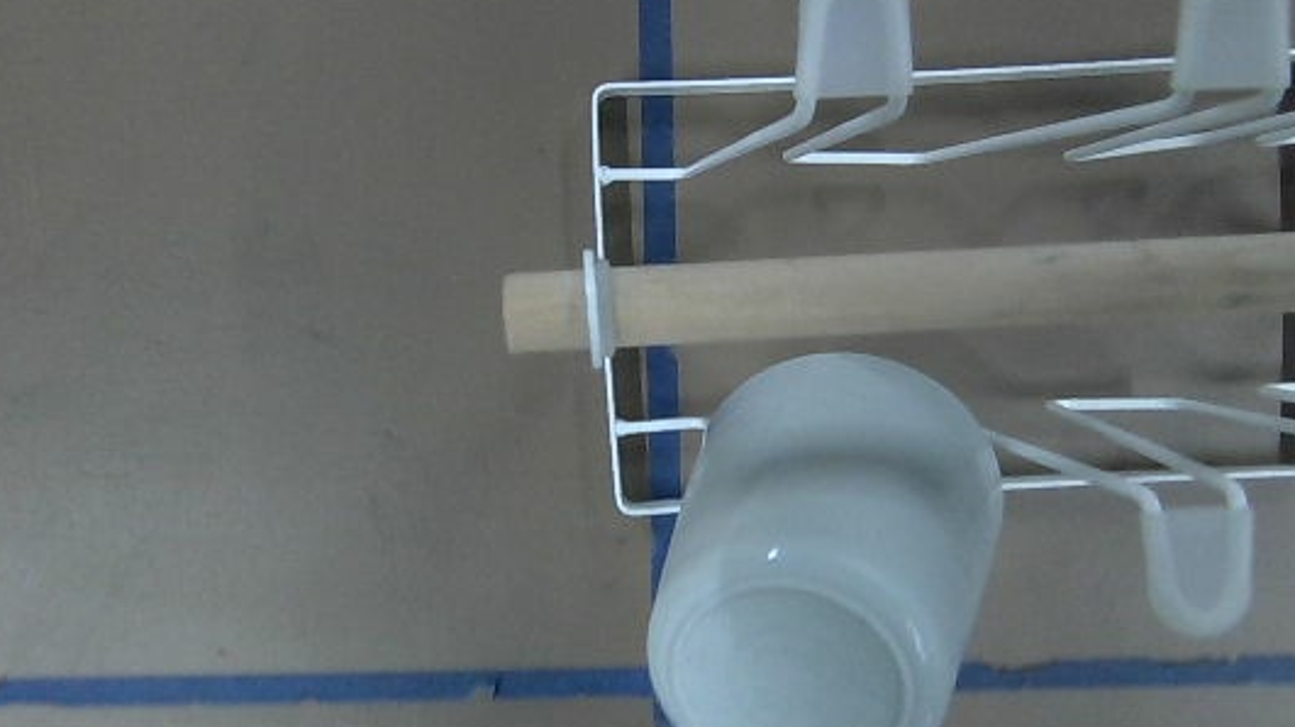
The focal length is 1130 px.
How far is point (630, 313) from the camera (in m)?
0.187
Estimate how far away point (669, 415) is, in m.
0.365
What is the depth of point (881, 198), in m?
0.361
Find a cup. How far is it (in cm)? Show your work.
Location: (830, 552)
Endpoints: (676, 531), (973, 618)
Span in the image = sqrt((973 - 676)**2 + (618 - 531)**2) = 309 px
True span ~ 6.3 cm
Depth = focal length * true span / span in the image = 1130 * 6.3 / 309 = 23.0 cm
